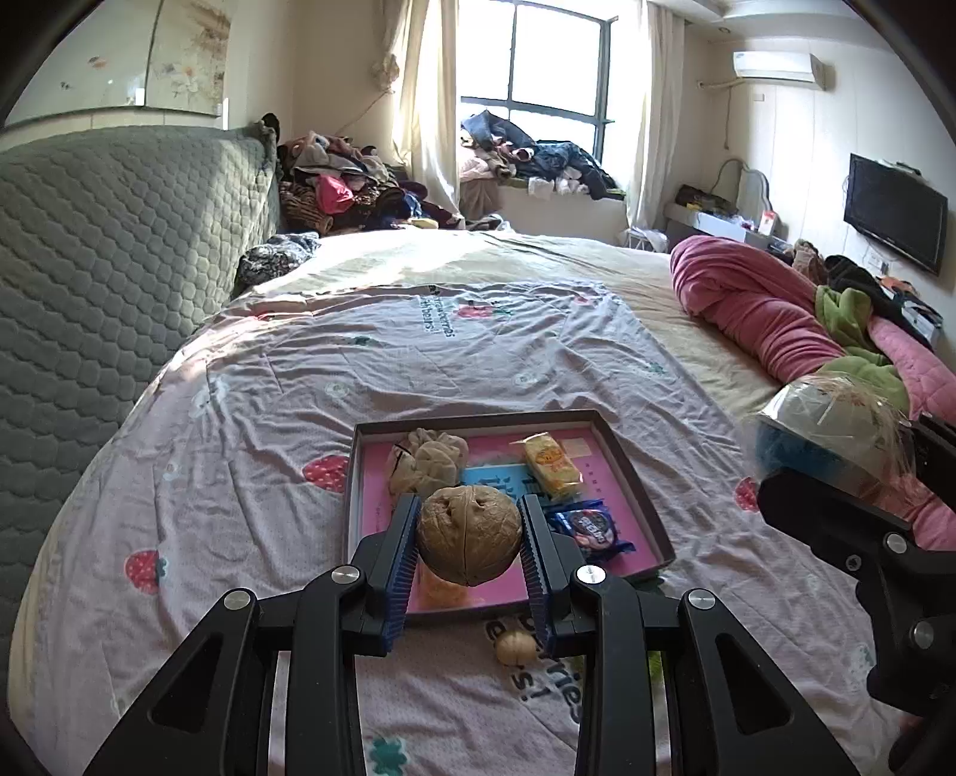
Query: Would the brown walnut located at (468, 533) go between two walls 0.02 meters apart? (Y/N)
Result: N.
Query: Please tell me the depth of the shallow pink-lined box tray located at (621, 454) as seen from the camera. (Unit: metres)
Result: 0.409 meters.
Query: Camera-to-crumpled beige cloth located at (425, 461) range? (Unit: metres)
Result: 0.371 meters.
Query: what depth is the small pale nut located at (514, 648) at
(Unit: metres)
Result: 0.242 meters.
Query: Quick one: the yellow snack packet located at (552, 466) or the brown walnut located at (468, 533), which is farther out from the camera?
Result: The yellow snack packet.
